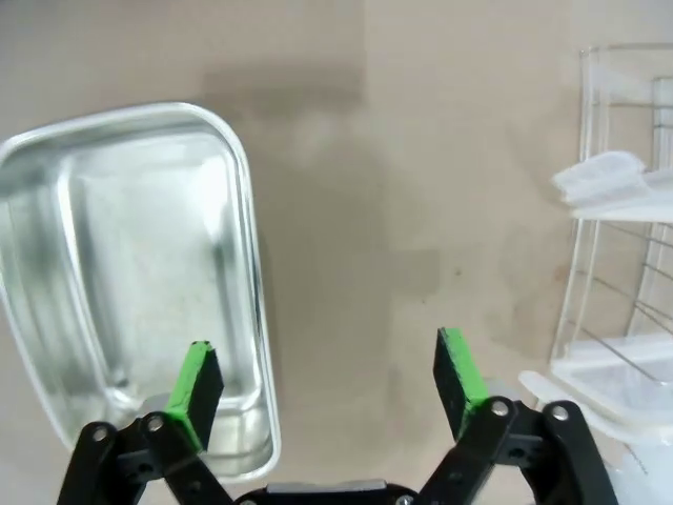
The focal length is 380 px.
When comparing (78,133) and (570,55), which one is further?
(570,55)

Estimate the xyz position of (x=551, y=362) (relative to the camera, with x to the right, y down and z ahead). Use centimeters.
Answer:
(14.8, 7.3, 23.4)

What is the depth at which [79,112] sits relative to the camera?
0.508 ft

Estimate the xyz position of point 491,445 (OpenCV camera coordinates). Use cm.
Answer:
(3.5, 4.4, 7.8)

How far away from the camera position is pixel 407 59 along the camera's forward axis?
0.572ft

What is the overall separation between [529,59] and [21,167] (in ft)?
0.965

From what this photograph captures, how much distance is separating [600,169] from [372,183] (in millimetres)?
110

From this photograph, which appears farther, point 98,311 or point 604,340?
point 604,340

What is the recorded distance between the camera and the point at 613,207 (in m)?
0.137

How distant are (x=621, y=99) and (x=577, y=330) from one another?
16.9 centimetres

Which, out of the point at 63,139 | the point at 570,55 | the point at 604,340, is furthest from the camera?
the point at 604,340

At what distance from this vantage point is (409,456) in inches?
9.51

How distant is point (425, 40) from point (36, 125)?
8.46 inches

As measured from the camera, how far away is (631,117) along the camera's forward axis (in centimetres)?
20.0

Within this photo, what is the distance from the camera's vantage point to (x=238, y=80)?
0.543ft

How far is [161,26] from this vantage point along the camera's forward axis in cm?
15.1

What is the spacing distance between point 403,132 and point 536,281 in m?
0.127

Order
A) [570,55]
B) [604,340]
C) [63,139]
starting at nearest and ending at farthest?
[63,139] → [570,55] → [604,340]

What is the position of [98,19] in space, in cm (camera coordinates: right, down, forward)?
(-12.7, -12.5, 14.2)

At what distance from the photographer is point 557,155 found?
0.201 m

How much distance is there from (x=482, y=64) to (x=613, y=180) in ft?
0.319

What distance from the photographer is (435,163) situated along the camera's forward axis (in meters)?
0.191

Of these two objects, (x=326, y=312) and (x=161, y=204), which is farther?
(x=326, y=312)
